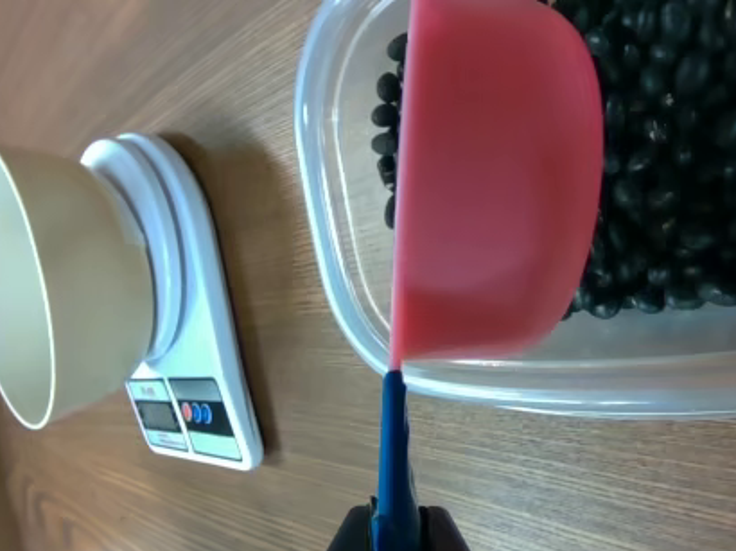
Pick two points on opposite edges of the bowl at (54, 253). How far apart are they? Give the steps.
Real size ~ 13.6 cm
Opposite edges: (30, 151), (84, 404)
Size in pixels = sqrt((84 - 30)**2 + (404 - 151)**2) = 259 px
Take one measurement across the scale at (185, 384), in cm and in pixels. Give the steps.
Real size ~ 21.5 cm
Opposite edges: (131, 133), (204, 462)
Size in pixels = sqrt((204 - 131)**2 + (462 - 133)**2) = 337 px
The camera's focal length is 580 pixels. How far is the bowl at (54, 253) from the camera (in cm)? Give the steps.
Depth = focal length * real size / size in pixels = 580 * 13.6 / 259 = 30.5 cm
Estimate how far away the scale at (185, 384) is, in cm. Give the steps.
Depth = focal length * real size / size in pixels = 580 * 21.5 / 337 = 37.0 cm
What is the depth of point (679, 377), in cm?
11.6
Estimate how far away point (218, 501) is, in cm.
42.4
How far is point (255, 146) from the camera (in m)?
0.311
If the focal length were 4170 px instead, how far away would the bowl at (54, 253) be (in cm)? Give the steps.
Depth = focal length * real size / size in pixels = 4170 * 13.6 / 259 = 219.0 cm
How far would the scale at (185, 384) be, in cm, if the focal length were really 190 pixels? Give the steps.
Depth = focal length * real size / size in pixels = 190 * 21.5 / 337 = 12.1 cm
